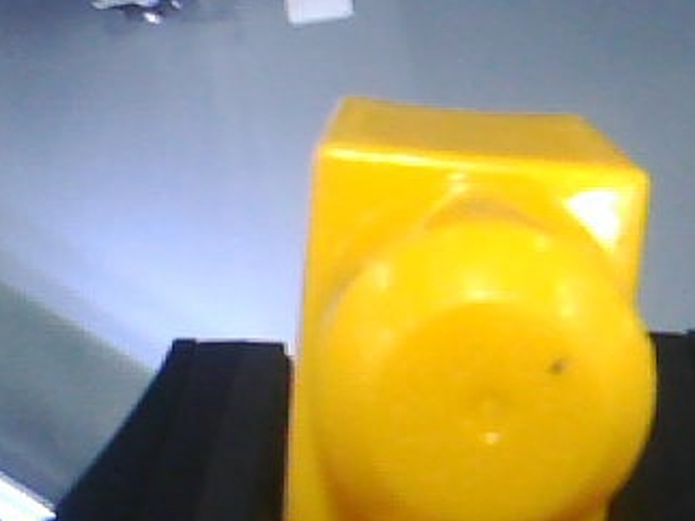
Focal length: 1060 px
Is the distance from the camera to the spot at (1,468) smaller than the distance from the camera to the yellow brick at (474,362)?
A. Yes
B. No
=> B
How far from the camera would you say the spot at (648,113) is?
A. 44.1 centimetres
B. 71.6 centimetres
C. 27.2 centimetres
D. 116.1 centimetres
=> D
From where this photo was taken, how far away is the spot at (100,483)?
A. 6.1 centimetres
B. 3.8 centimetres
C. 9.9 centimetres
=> C
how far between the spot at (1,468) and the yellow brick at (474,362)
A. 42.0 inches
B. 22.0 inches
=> A
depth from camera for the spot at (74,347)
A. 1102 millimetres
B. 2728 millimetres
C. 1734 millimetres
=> A
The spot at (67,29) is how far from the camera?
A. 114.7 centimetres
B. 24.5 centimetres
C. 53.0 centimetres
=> A
